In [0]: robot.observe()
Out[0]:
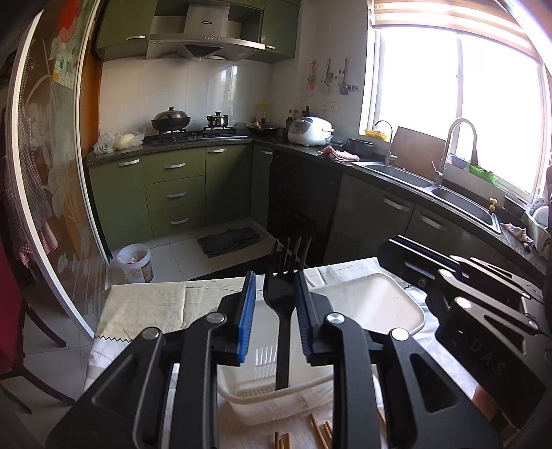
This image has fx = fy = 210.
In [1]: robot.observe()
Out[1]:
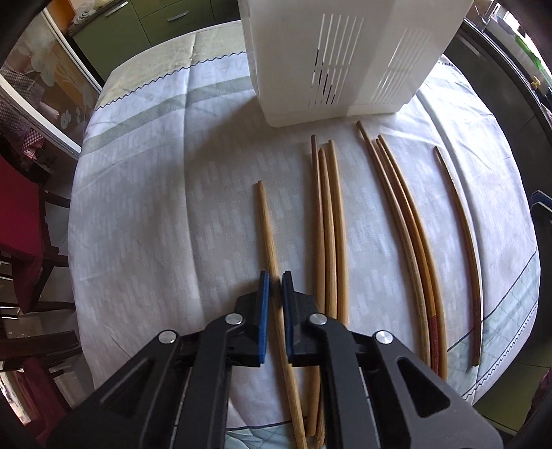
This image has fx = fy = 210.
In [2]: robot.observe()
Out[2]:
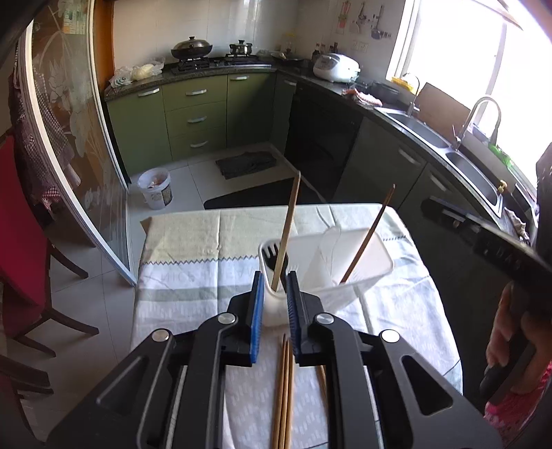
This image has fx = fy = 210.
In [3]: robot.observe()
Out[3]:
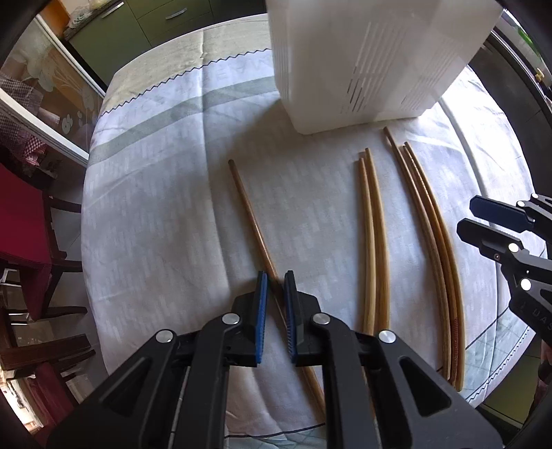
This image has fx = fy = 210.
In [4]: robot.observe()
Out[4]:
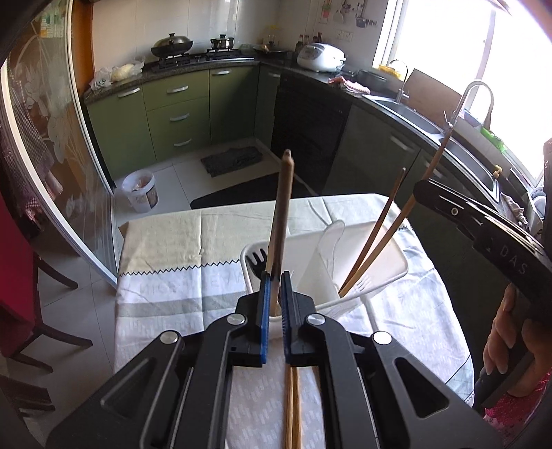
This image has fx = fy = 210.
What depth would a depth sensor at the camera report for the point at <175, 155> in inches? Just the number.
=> 58.6
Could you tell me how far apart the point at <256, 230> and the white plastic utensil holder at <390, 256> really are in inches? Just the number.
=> 9.2
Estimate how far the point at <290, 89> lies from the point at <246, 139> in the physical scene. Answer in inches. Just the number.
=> 28.6
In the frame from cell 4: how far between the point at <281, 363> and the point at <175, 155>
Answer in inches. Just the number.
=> 65.1
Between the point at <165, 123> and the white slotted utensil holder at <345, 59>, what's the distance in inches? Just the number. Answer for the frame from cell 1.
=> 6.0
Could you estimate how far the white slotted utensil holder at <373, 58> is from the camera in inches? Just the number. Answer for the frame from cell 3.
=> 2.9
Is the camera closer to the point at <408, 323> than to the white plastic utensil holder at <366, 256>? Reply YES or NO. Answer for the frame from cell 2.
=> NO
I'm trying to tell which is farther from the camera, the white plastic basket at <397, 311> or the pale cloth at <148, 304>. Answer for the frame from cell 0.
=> pale cloth
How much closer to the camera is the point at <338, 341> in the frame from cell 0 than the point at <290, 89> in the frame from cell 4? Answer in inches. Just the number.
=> 41.8
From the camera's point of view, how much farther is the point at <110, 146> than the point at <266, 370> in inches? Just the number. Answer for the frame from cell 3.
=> 1.5
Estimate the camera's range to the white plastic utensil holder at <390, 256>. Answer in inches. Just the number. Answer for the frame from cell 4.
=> 7.1
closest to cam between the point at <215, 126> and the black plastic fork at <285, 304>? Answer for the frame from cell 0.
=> black plastic fork at <285, 304>
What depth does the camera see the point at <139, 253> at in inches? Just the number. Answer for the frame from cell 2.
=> 42.8
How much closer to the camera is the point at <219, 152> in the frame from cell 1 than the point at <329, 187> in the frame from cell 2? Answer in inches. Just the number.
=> 46.9
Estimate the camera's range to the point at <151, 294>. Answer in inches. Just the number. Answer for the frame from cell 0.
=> 11.7
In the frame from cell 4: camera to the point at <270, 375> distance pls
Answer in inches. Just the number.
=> 8.8
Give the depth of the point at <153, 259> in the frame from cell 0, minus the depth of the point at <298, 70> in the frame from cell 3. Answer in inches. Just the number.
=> 51.9
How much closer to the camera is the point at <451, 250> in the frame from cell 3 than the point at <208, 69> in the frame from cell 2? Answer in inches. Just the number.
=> 39.2
